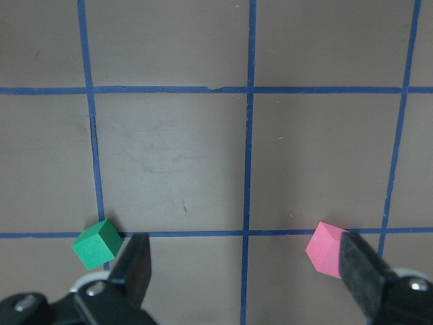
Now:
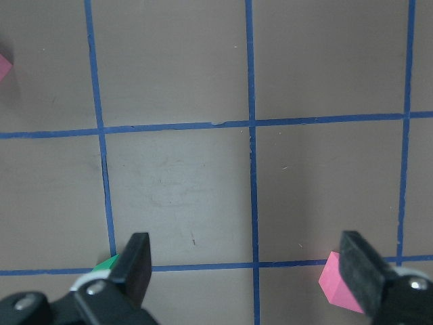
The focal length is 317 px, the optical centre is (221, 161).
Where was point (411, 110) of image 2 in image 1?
[410, 85]
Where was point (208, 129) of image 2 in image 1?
[204, 94]
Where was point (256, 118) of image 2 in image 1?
[255, 84]
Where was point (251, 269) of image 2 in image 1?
[241, 236]
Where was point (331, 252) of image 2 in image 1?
[320, 223]
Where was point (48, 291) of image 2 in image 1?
[33, 255]
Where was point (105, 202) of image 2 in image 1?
[93, 165]
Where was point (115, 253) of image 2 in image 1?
[103, 218]
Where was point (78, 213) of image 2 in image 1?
[64, 176]
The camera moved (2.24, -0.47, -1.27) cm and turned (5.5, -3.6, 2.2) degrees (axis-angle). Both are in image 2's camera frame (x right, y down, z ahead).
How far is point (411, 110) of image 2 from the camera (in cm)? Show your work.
Same point in image 1: (410, 85)
Lens distortion: small
With the camera's turn undone = (410, 85) rotated by (-5.5, 3.6, -2.2) degrees = (431, 107)
Parallax in x = 431 − 411 = 20 px
Pixels from centre = 431 − 221 = 210 px
Depth = (focal length × move right − pixels from centre × move ahead) / parallax = (317 × 2.24 − 210 × (-1.27)) / 20 = (710.08 − (-266.7)) / 20 = 976.78 / 20 = 48.8 cm
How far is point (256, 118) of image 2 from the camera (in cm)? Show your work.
Same point in image 1: (255, 84)
Lens distortion: small
With the camera's turn undone = (255, 84) rotated by (-5.5, 3.6, -2.2) degrees = (272, 113)
Parallax in x = 272 − 256 = 16 px
Pixels from centre = 272 − 221 = 51 px
Depth = (focal length × move right − pixels from centre × move ahead) / parallax = (317 × 2.24 − 51 × (-1.27)) / 16 = (710.08 − (-64.77)) / 16 = 774.85 / 16 = 48.4 cm
